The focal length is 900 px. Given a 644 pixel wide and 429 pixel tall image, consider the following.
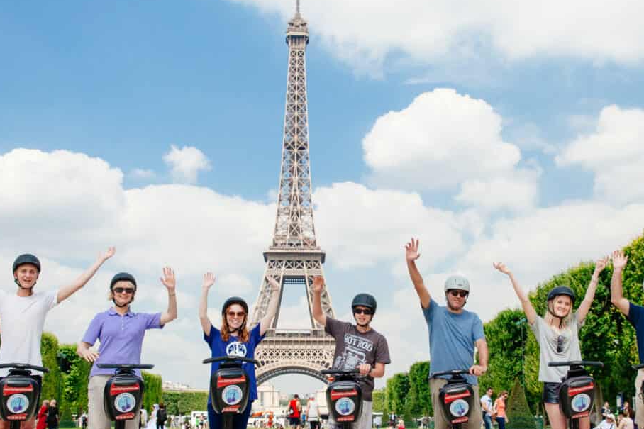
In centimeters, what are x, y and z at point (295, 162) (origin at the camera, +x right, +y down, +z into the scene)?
(-235, -463, 8001)

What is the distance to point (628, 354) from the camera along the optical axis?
38465 millimetres

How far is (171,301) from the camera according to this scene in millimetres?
7757

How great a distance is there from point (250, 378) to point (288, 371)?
62.7 m

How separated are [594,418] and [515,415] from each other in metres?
5.39

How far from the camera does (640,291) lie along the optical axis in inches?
1462

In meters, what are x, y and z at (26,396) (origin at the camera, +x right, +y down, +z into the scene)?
(-2.32, 1.42, 7.07)

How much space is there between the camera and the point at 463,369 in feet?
25.8

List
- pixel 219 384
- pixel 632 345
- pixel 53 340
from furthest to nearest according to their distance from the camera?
pixel 53 340 > pixel 632 345 > pixel 219 384

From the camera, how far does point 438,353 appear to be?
8038 mm

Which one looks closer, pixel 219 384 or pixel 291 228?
pixel 219 384

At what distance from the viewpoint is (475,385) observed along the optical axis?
7.91 meters

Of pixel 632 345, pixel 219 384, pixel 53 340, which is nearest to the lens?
pixel 219 384

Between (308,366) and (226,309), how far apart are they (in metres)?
60.8

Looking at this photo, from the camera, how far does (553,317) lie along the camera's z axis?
800 cm

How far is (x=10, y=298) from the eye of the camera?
24.8 ft

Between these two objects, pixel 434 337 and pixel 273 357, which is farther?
pixel 273 357

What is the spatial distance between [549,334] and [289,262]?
66.3 metres

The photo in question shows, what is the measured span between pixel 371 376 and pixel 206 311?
5.07ft

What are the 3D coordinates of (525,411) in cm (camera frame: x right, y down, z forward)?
(882, 853, 3901)

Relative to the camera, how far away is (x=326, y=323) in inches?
319

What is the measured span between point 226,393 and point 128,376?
2.67 feet

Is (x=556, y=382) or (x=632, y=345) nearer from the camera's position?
(x=556, y=382)
